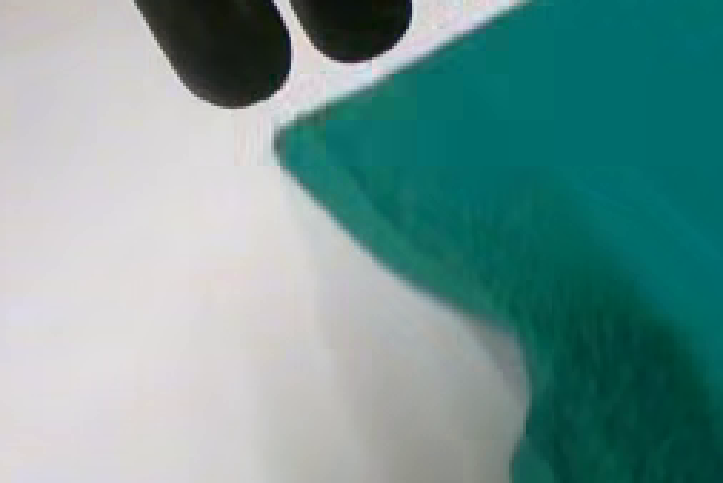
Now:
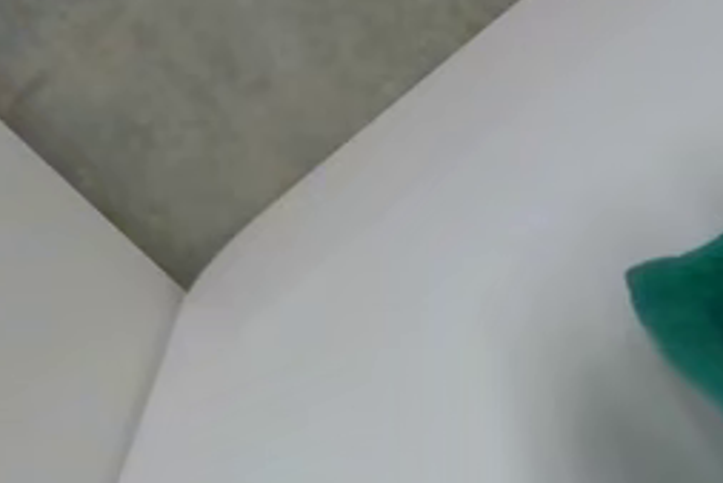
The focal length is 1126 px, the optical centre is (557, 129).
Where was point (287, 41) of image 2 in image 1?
out of view
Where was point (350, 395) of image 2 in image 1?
[17, 172]
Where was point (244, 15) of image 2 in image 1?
out of view
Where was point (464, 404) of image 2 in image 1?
[110, 194]
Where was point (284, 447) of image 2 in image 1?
out of view
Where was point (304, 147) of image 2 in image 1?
out of view
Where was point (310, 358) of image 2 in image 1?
out of view
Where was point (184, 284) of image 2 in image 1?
out of view
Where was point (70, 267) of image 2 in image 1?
out of view
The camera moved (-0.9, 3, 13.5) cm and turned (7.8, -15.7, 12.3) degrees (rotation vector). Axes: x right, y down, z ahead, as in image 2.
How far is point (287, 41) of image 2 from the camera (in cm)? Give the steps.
Match in image 1: out of view, so can't triangulate
Depth by eye ≈ 62.7 cm
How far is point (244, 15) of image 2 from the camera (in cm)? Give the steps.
Match in image 1: out of view, so can't triangulate
Depth by eye ≈ 61.9 cm
